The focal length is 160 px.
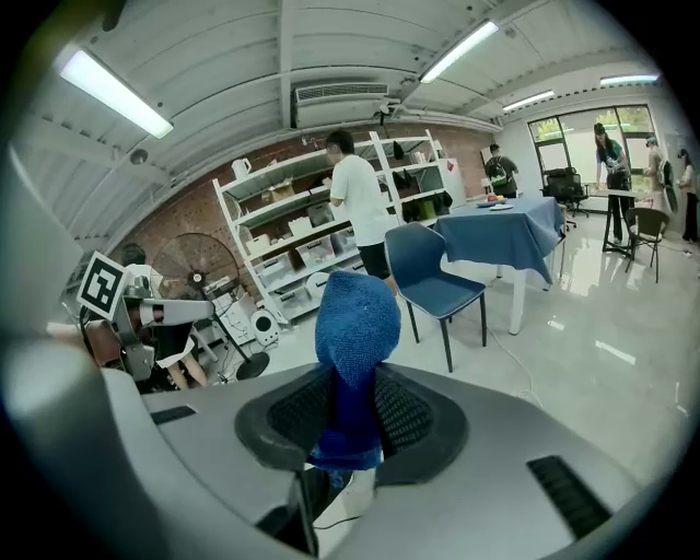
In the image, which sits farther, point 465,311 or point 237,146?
point 237,146

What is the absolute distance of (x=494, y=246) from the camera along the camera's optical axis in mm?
743

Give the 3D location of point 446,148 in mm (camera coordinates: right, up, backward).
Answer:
(2012, 2829, -2692)

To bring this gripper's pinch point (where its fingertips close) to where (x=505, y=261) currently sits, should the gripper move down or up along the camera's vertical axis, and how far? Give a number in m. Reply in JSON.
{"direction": "up", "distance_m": 0.153}

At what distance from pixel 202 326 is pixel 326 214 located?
2.65 metres

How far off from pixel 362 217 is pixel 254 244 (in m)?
1.27

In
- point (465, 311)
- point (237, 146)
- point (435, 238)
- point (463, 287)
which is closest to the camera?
point (463, 287)

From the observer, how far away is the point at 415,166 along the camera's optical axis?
198.5 centimetres

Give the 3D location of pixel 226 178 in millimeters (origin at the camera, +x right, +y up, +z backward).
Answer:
(-1954, 1574, -1956)

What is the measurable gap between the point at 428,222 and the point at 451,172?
99.7cm

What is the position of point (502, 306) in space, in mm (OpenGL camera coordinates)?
(1210, -216, -1056)

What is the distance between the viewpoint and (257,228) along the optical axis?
2.15 metres

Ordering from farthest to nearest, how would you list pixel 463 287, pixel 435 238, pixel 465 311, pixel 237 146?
pixel 237 146
pixel 465 311
pixel 435 238
pixel 463 287

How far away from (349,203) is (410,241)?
1.924ft

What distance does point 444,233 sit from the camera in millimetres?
1062

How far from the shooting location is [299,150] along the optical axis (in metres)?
2.10

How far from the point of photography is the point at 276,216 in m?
2.11

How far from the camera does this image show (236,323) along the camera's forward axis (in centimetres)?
188.6

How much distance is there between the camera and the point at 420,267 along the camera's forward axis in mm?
1065

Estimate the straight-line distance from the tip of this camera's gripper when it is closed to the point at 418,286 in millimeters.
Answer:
1032

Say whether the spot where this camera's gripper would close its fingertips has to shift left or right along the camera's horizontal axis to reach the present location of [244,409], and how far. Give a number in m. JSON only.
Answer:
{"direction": "left", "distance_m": 0.034}

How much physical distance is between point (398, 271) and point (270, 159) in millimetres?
2569

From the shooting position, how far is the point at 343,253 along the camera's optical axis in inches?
81.26

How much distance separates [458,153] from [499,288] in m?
3.46

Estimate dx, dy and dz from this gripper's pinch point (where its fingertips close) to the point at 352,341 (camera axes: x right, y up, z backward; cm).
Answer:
(0.7, 1.4, 0.7)

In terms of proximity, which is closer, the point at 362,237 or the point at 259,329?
the point at 362,237
